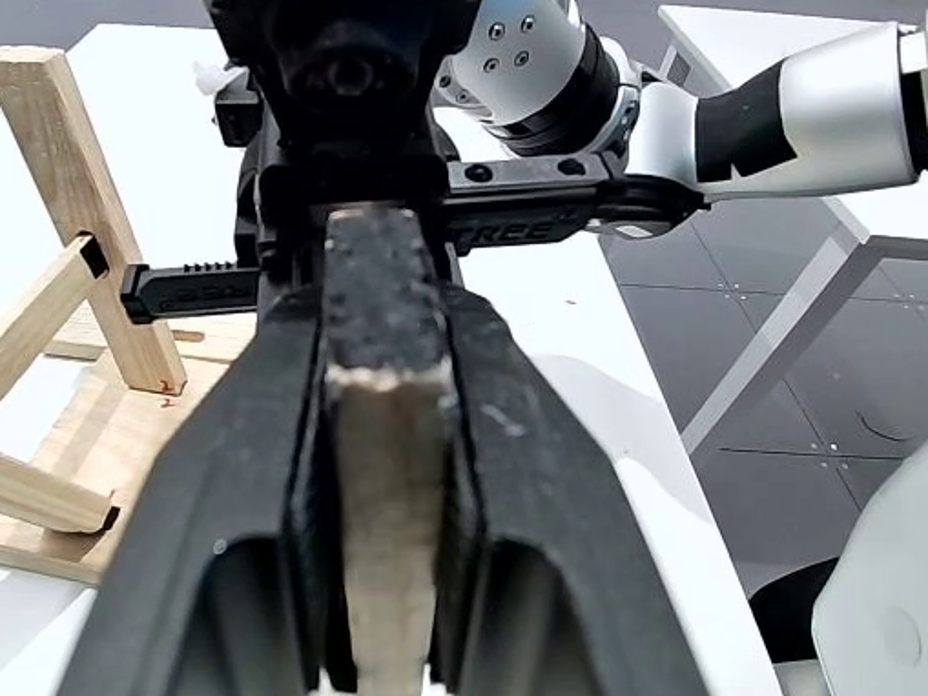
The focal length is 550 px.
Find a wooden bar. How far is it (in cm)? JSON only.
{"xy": [33, 82], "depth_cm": 27.1}
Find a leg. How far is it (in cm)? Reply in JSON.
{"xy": [845, 263], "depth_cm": 60.0}
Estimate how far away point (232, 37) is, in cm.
9.1
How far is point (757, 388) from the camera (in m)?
0.79
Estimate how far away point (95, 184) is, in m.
0.30
